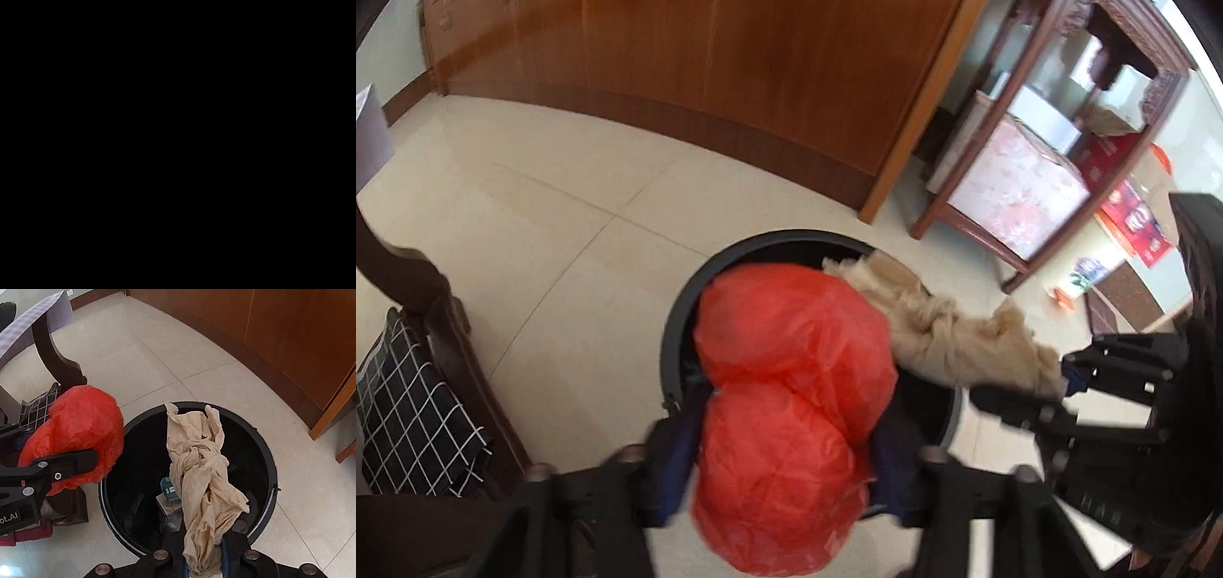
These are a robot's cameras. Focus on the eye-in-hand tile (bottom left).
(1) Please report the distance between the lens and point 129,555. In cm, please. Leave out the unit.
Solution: 38.9
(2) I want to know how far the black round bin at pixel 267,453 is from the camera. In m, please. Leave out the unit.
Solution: 0.243
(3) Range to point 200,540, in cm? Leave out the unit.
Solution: 8.2
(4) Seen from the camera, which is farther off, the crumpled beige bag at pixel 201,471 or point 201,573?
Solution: crumpled beige bag at pixel 201,471
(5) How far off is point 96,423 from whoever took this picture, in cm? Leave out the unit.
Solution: 12.4
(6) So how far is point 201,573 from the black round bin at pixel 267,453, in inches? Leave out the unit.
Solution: 8.1
